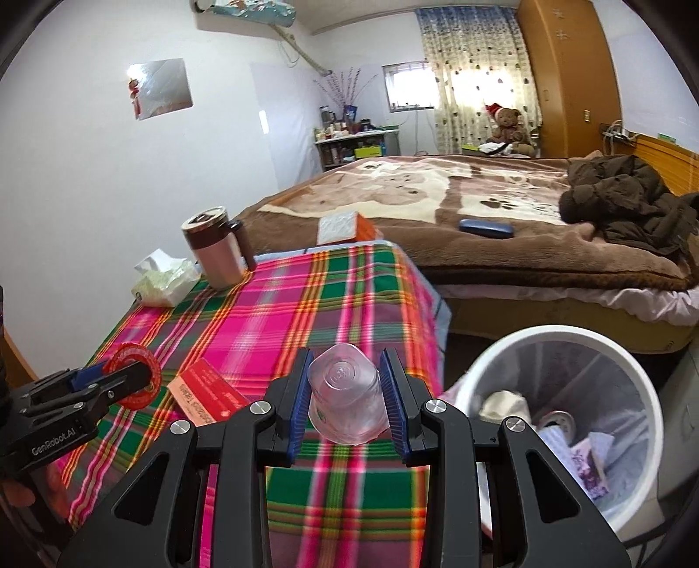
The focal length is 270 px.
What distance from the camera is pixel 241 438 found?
0.063 meters

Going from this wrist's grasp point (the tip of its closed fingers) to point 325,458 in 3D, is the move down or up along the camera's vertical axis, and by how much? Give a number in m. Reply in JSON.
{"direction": "down", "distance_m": 0.097}

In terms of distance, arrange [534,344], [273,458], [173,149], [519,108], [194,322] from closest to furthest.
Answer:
[273,458], [534,344], [194,322], [173,149], [519,108]

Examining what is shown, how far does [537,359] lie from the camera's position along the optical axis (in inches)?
9.67

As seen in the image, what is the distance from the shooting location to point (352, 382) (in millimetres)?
105

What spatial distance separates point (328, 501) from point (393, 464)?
0.057 metres

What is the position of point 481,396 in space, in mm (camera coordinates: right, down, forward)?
(136, 103, 226)

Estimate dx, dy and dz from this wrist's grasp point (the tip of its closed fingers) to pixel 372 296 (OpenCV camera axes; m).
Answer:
(0.038, -0.030, 0.222)

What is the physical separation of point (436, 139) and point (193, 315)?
260.7 cm

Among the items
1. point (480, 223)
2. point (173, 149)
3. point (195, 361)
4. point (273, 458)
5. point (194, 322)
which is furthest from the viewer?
point (173, 149)

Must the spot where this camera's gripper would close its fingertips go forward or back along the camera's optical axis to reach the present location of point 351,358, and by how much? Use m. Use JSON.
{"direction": "back", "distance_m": 0.023}

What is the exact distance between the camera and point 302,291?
39.8cm

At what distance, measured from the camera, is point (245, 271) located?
0.492m

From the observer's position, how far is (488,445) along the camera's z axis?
0.201ft

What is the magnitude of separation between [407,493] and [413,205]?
2.663 feet

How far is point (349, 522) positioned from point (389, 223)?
0.679 meters

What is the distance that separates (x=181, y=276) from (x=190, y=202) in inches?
45.61

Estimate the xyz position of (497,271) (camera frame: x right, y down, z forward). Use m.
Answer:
(0.312, -0.040, 0.481)

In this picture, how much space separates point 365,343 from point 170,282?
37.6 cm

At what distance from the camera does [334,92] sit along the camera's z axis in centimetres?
225.1

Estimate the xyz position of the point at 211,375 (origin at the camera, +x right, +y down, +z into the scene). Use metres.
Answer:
(-0.143, 0.092, 0.259)

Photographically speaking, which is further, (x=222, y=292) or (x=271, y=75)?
(x=271, y=75)

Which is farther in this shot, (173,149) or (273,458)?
(173,149)

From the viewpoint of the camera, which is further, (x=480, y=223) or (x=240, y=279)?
(x=480, y=223)

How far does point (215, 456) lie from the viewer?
6.2 centimetres

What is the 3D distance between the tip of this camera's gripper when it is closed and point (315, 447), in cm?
11.6

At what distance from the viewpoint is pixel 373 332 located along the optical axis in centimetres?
29.5
